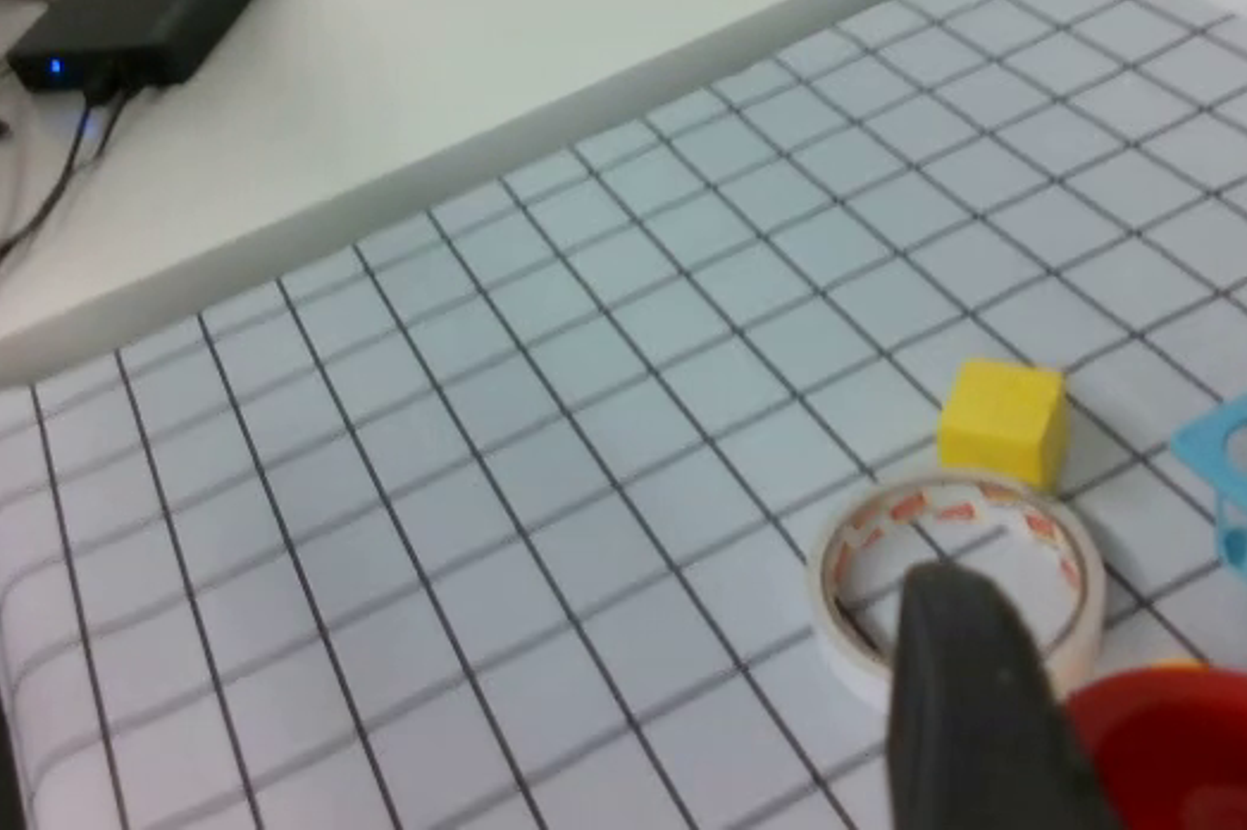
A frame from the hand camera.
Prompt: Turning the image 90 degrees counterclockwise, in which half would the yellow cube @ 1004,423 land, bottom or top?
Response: top

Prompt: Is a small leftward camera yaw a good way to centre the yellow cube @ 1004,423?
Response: no

